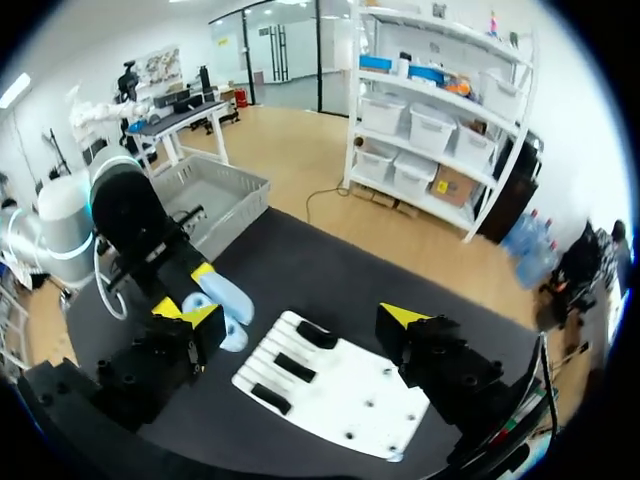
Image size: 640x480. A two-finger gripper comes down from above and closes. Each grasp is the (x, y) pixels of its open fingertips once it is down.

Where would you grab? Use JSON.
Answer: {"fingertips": [[307, 351], [323, 326]]}

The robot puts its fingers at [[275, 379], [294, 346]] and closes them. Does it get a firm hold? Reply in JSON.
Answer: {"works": true}

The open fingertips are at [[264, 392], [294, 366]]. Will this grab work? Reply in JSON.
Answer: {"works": false, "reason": "finger_hits_object"}

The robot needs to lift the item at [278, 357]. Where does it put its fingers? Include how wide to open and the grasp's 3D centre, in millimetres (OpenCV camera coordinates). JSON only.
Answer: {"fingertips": [[287, 379], [302, 358]], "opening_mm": 41, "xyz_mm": [-18, 201, 267]}

